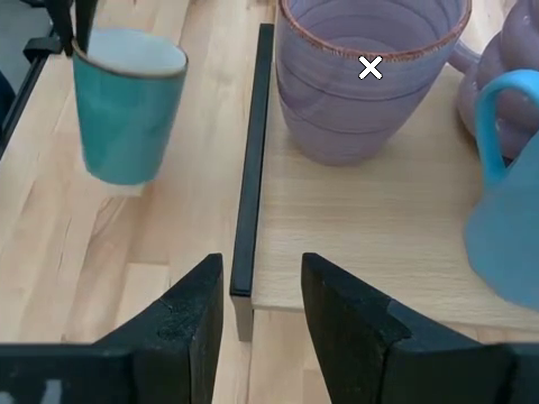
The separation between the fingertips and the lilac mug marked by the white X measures 11.2 cm.
